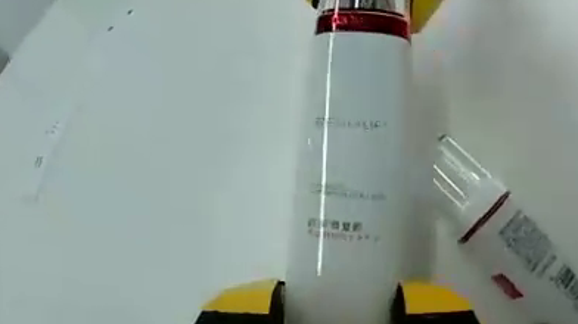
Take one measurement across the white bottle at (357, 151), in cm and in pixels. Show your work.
Actual size ~ 3.6 cm
Opposite edges: (302, 146), (406, 157)
Apparent size = sqrt((406 - 302)**2 + (157 - 146)**2) = 105 px
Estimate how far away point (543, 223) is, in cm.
13.2
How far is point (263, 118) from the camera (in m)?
0.197
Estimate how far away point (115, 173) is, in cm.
19.4
